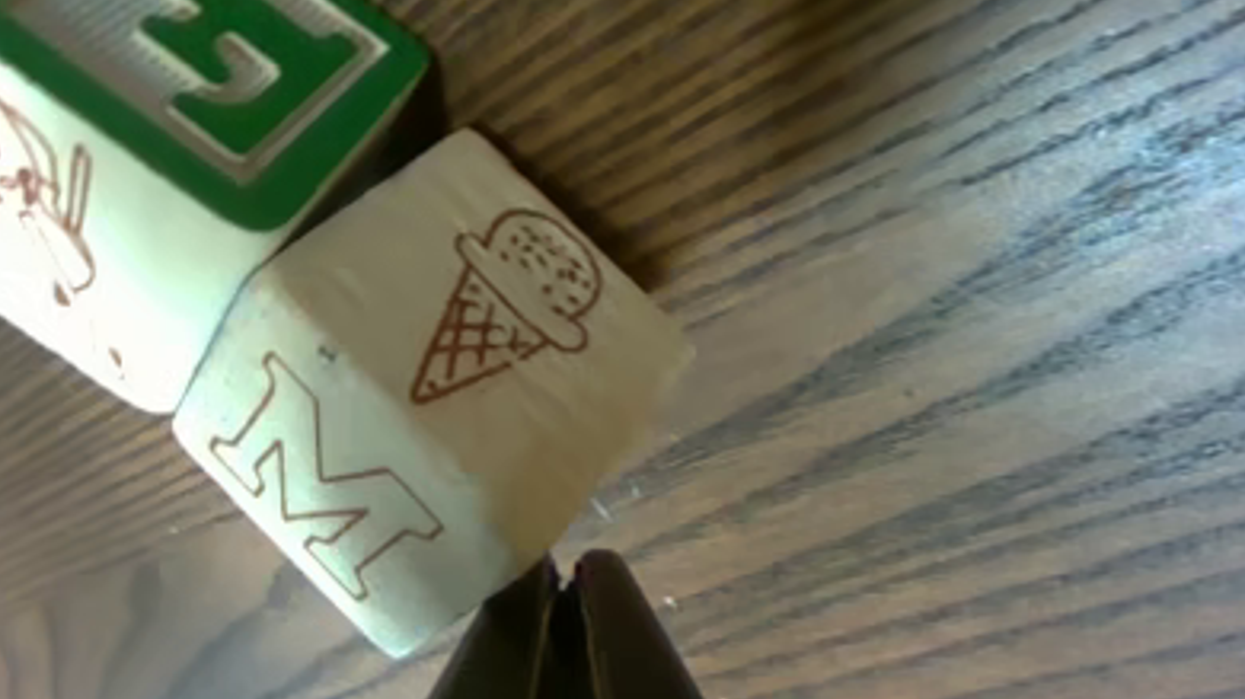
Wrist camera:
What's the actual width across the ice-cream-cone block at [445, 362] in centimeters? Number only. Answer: 4
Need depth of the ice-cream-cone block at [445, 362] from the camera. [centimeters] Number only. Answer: 8
